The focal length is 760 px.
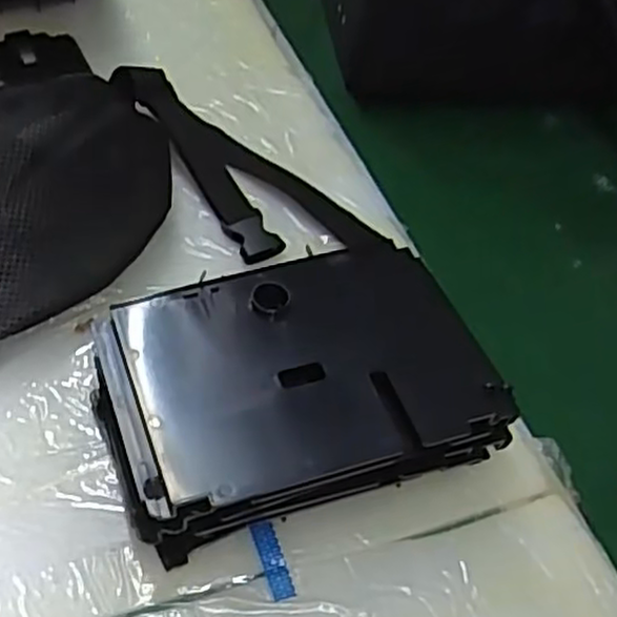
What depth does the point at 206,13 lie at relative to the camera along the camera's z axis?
27.46 inches

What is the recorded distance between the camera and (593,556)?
408 millimetres

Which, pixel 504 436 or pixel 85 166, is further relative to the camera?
pixel 85 166

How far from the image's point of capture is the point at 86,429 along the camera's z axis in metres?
0.414

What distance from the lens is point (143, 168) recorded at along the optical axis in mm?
502

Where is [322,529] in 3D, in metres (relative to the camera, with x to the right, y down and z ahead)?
(0.007, 0.116, 0.393)

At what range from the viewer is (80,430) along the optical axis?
0.413 m

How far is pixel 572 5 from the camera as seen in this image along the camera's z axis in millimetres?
609

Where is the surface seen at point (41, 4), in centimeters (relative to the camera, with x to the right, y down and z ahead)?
(-23.2, -26.2, 66.1)

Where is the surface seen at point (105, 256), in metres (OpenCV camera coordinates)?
(-0.124, -0.031, 0.455)

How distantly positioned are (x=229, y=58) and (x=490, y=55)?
207mm

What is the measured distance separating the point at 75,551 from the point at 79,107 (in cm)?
28.0

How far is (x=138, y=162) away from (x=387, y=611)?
0.318m

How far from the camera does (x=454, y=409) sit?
0.378m

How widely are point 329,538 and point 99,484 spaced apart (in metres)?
0.127

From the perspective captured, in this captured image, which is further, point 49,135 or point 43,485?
point 49,135

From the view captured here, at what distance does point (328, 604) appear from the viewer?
370mm

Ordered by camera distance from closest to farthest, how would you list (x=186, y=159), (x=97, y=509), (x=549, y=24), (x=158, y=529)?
(x=158, y=529), (x=97, y=509), (x=186, y=159), (x=549, y=24)

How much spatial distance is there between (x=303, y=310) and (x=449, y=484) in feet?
0.414

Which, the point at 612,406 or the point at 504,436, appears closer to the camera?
the point at 504,436

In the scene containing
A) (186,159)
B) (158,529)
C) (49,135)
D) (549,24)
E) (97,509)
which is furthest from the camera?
(549,24)

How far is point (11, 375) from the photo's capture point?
1.412 feet

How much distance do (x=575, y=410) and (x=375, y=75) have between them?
12.87 inches
